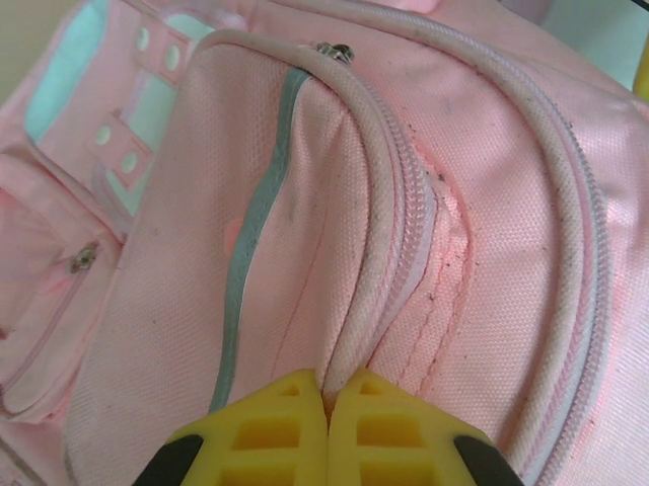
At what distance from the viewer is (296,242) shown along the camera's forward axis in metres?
0.11

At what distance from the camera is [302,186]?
0.10m

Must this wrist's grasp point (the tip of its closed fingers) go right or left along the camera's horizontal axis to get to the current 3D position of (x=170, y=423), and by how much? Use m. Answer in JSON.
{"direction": "left", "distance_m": 0.057}

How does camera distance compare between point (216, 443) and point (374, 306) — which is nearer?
point (216, 443)

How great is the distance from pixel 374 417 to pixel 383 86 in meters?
0.09

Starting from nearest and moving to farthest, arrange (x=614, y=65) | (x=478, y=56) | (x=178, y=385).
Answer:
1. (x=478, y=56)
2. (x=178, y=385)
3. (x=614, y=65)

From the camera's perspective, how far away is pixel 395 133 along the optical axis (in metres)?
0.09

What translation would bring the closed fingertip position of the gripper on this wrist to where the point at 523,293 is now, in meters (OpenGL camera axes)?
(0.046, 0.023, 0.000)

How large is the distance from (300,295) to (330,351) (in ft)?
0.08

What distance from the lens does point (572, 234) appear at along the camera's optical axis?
93 mm

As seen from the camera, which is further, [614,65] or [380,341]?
[614,65]

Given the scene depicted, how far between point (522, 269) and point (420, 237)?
0.088 ft

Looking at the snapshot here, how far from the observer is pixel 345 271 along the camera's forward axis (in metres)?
0.09

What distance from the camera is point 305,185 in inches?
4.09

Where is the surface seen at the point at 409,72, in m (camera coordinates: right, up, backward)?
(0.026, 0.051, -0.118)

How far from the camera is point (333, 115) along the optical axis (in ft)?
0.32

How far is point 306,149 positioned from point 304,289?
0.119 feet

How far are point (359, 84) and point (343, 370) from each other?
0.219ft

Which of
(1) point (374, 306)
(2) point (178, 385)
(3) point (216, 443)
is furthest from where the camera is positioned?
(2) point (178, 385)

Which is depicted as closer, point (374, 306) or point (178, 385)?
point (374, 306)

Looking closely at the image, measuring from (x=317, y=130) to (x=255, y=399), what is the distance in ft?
0.21

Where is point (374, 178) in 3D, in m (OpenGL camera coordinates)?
(0.012, 0.015, -0.090)

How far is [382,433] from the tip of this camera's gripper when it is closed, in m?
0.02

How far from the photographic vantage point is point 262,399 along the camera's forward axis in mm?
77

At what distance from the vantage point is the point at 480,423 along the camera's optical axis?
0.304 feet

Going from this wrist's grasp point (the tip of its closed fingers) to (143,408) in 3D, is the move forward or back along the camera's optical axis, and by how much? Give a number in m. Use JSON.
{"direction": "forward", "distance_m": 0.058}

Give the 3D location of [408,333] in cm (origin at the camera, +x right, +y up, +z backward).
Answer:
(2.0, -2.1, -9.4)
